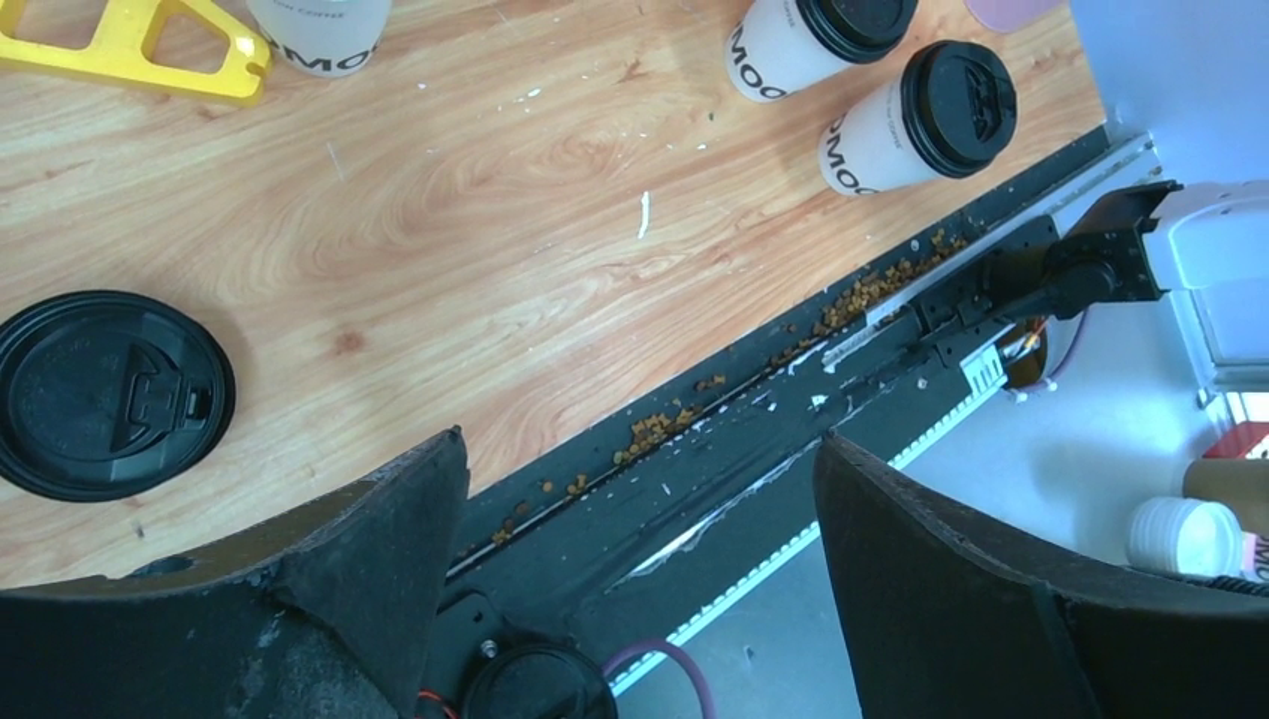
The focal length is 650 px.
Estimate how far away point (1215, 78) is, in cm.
64.2
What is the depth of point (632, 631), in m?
0.43
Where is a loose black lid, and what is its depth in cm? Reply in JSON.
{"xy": [108, 393], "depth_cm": 28.8}
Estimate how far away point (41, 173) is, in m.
0.32
